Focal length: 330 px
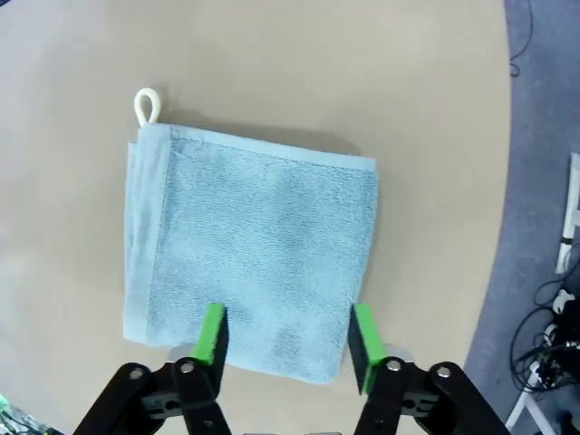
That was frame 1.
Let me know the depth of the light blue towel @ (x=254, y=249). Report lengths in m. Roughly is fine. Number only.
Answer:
0.22
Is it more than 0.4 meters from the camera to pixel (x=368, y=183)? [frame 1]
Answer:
no
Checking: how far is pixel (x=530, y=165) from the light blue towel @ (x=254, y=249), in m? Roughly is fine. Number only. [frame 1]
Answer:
1.24
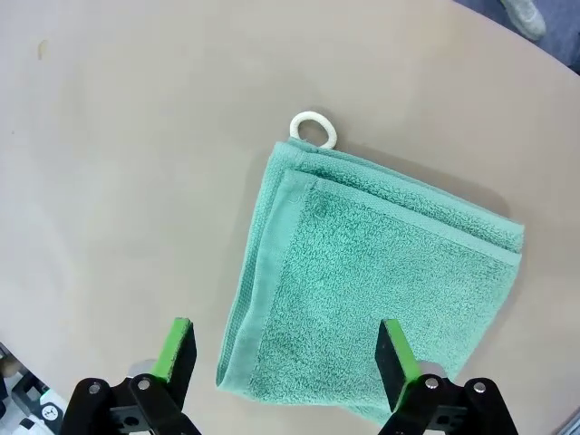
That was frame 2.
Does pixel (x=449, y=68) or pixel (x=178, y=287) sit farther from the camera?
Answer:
pixel (x=178, y=287)
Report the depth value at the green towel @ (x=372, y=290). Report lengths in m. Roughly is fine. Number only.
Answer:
0.21
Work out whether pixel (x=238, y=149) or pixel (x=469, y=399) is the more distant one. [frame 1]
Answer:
pixel (x=238, y=149)
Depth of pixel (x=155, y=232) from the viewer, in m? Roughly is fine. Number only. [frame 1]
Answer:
0.22
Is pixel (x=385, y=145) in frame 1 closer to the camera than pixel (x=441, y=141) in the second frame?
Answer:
no
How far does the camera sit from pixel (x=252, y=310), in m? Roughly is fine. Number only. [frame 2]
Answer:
0.22
